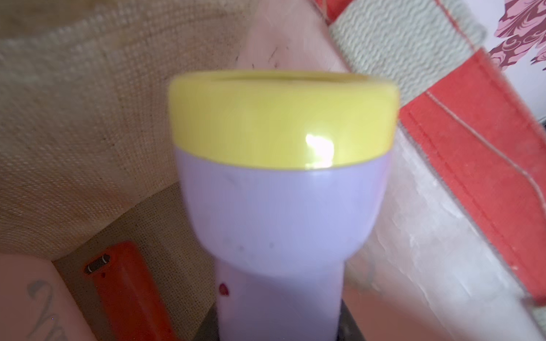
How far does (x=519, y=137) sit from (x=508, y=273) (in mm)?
54

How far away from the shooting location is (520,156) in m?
0.085

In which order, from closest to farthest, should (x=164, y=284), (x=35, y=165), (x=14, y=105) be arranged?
(x=14, y=105)
(x=35, y=165)
(x=164, y=284)

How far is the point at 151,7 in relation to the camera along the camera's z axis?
68mm

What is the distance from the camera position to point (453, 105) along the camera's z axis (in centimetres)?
9.0

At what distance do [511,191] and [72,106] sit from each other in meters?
0.153

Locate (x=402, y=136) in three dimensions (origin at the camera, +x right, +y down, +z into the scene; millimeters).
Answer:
(54, -13, 103)

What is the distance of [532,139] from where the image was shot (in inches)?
3.26

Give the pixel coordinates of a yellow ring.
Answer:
[255,125]

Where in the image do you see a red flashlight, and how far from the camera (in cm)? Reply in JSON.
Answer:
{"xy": [135, 309], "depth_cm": 18.0}

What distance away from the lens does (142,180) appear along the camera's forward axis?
0.496 ft

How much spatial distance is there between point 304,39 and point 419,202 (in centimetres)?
8.6

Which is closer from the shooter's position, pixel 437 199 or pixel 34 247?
pixel 437 199

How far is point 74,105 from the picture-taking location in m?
0.076

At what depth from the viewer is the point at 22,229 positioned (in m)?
0.126

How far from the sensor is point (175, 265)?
214mm

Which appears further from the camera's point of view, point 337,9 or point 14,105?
point 337,9

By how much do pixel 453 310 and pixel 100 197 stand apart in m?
0.197

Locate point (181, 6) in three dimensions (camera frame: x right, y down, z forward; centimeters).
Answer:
(-2.7, -4.6, 7.5)
